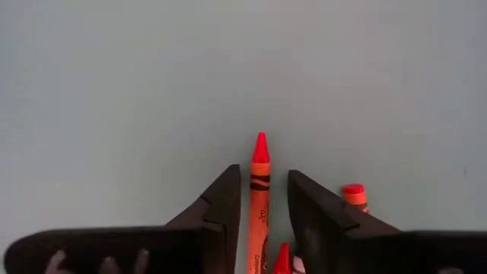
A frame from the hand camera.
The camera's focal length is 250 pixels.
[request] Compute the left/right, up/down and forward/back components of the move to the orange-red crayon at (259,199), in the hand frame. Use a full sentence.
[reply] The fingertips will meet the orange-red crayon at (259,199) after a gripper-frame move of 0.5 centimeters to the left, 0.1 centimeters down and 1.3 centimeters back.
